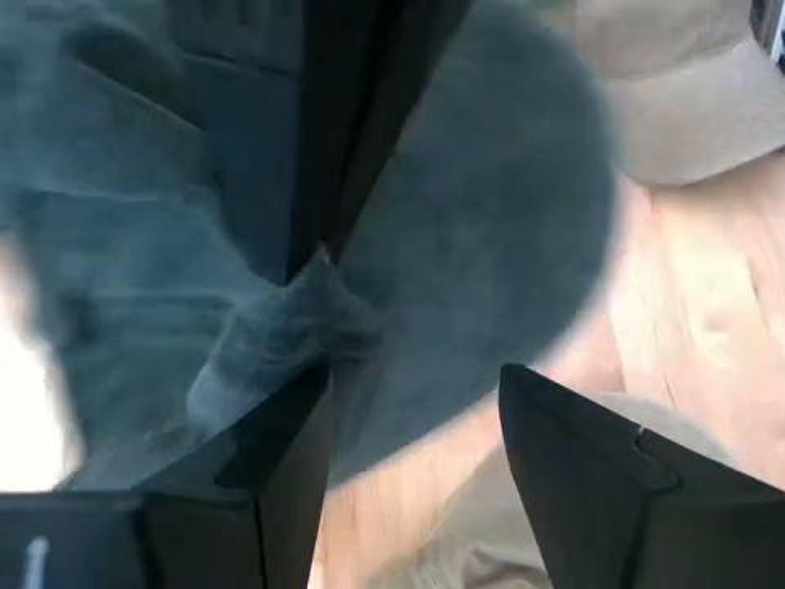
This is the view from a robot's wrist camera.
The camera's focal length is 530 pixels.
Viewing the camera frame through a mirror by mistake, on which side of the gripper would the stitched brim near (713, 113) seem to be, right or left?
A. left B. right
A
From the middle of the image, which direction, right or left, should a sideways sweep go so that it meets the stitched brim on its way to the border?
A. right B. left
A
